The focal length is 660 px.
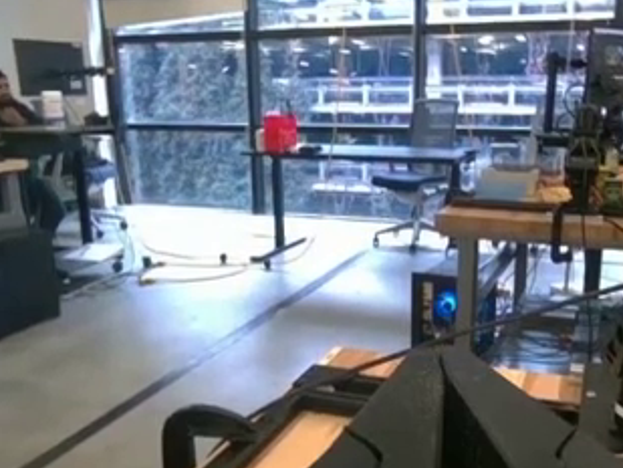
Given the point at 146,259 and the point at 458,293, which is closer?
the point at 458,293

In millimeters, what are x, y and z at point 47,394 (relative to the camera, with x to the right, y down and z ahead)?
(-1095, 674, 2830)

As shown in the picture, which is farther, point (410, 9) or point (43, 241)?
point (410, 9)

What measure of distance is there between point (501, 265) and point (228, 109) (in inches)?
131.40

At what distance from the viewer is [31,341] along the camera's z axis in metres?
3.425

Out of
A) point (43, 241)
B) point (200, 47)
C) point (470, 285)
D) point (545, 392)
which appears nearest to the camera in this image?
point (545, 392)

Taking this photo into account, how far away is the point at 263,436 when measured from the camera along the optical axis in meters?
0.656

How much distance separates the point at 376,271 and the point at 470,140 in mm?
1157

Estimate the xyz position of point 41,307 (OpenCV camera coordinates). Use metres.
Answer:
(-1.444, 0.403, 3.683)

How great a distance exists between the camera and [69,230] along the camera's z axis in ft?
16.834

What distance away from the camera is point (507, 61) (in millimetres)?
4318

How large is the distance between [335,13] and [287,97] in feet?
2.424

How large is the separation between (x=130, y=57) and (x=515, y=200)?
4.647m

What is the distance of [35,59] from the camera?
3.768 meters

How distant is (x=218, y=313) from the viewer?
367.9 cm

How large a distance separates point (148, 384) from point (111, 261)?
197.3 centimetres

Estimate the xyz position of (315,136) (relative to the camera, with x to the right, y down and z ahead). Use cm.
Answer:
(4.7, -75.2, 513.3)

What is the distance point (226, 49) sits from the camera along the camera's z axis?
5.362 meters

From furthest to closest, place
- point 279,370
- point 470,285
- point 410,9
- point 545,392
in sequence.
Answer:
point 410,9
point 279,370
point 470,285
point 545,392

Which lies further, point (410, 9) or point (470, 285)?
point (410, 9)

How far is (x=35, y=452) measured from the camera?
235.4cm

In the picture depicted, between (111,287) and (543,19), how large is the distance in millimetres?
3249

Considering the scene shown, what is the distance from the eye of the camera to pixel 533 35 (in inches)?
165.41
